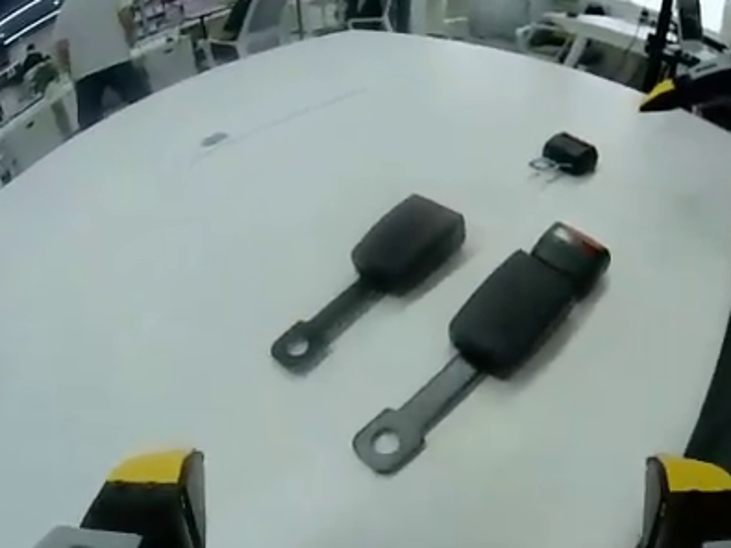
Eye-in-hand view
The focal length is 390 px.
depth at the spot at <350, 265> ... 278 millimetres
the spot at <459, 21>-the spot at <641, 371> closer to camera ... the spot at <641, 371>
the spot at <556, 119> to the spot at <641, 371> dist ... 372 millimetres
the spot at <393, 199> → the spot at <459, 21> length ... 3525 millimetres
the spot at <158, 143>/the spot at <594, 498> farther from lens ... the spot at <158, 143>
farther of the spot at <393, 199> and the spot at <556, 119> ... the spot at <556, 119>
